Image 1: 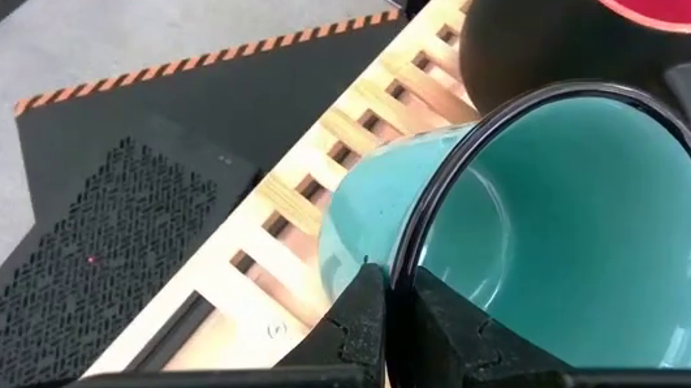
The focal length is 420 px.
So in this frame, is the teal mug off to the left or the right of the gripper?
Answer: right
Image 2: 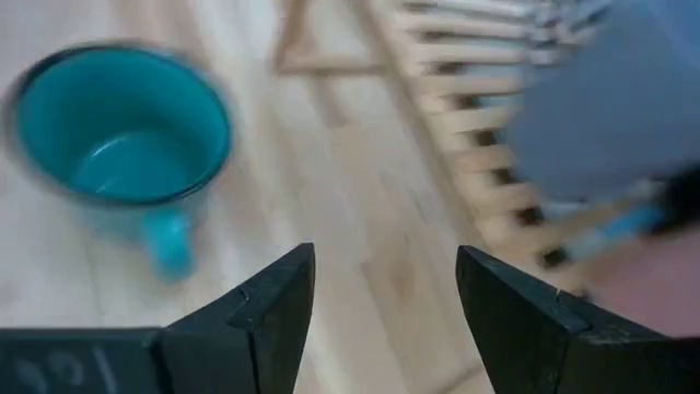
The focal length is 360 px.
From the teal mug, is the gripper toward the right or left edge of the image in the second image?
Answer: right
